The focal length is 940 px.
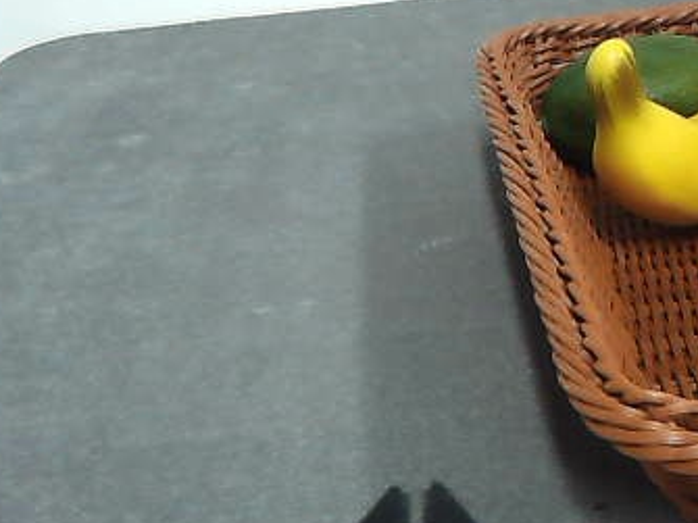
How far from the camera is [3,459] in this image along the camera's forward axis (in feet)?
1.06

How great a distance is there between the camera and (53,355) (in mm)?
369

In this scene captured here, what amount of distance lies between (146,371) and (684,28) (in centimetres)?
28.2

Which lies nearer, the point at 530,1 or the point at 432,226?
the point at 432,226

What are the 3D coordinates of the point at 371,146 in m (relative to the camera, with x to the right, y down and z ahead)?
(0.012, -0.060, 0.494)

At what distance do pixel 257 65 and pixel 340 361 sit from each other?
13.14 inches

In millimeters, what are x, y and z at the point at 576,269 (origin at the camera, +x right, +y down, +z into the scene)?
(63, 2, 257)

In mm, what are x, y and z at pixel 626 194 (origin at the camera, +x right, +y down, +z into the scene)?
(100, -24, 336)

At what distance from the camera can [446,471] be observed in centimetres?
28.7

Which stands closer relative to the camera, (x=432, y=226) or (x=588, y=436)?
(x=588, y=436)

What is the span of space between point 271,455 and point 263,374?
0.04m

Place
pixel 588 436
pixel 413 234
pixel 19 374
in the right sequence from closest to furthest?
1. pixel 588 436
2. pixel 19 374
3. pixel 413 234

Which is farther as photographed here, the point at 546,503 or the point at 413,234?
the point at 413,234

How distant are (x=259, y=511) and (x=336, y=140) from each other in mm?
263

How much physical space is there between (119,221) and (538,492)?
260 mm

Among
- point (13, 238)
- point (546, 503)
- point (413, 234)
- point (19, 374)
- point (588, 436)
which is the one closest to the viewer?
point (546, 503)

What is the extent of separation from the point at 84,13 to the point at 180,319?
40.7 centimetres

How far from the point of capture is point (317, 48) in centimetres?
64.1

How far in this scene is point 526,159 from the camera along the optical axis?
32.0 centimetres

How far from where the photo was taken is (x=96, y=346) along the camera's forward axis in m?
0.37

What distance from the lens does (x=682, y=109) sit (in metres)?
0.38

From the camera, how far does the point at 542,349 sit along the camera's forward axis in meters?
0.33

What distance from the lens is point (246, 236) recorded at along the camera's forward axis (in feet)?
1.41
